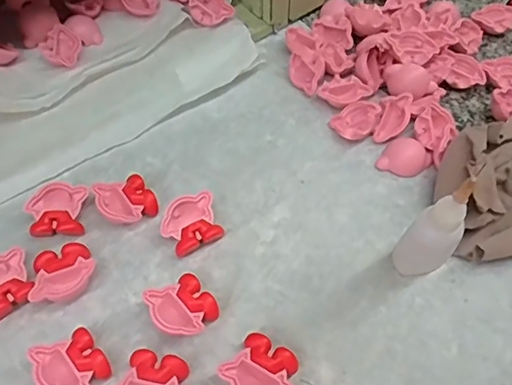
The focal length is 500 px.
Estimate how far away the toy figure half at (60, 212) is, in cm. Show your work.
Endpoints: (24, 206), (82, 205)
Physical span ≈ 3.6 cm
Apparent span = √((82 − 24)² + (206 − 205)²) = 58 px
Distance from the camera = focal length × physical span / apparent span = 500 × 3.6 / 58 = 31.0 cm
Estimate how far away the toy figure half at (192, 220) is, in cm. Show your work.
Endpoints: (160, 233), (212, 207)
Physical span ≈ 3.6 cm
Apparent span = √((212 − 160)² + (233 − 207)²) = 58 px
Distance from the camera = focal length × physical span / apparent span = 500 × 3.6 / 58 = 31.0 cm
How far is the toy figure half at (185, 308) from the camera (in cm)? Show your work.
Endpoints: (152, 321), (212, 294)
Physical span ≈ 3.7 cm
Apparent span = √((212 − 152)² + (321 − 294)²) = 66 px
Distance from the camera = focal length × physical span / apparent span = 500 × 3.7 / 66 = 28.0 cm
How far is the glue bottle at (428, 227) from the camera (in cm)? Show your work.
Endpoints: (475, 182), (403, 275)
Physical span ≈ 6.5 cm
Apparent span = √((475 − 403)² + (275 − 182)²) = 118 px
Distance from the camera = focal length × physical span / apparent span = 500 × 6.5 / 118 = 27.5 cm
